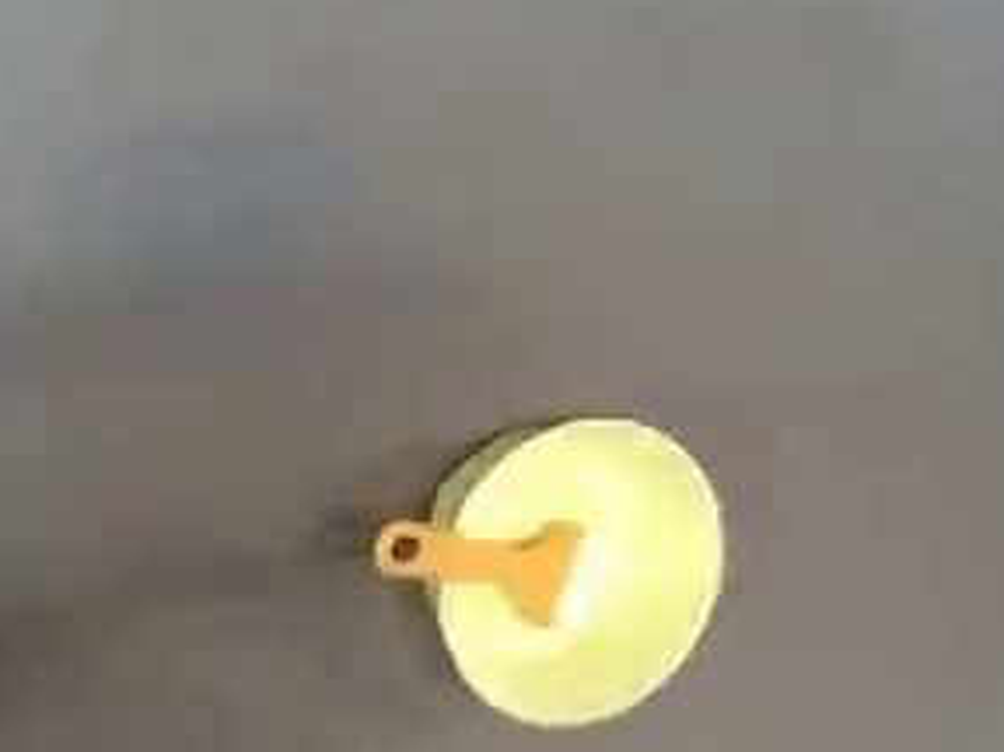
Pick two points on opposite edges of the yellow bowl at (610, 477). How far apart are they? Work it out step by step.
True span ≈ 11.6 cm
Edge pixels: (578, 421), (578, 722)
Span in pixels = 722 − 421 = 301 px
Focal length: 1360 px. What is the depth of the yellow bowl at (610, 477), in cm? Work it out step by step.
Distance = focal length × true span / span in pixels = 1360 × 11.6 / 301 = 52.4 cm
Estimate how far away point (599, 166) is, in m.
0.509
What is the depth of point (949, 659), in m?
0.633
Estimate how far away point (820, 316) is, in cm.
55.9
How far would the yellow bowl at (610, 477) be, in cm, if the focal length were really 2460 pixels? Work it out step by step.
Distance = focal length × true span / span in pixels = 2460 × 11.6 / 301 = 94.8 cm
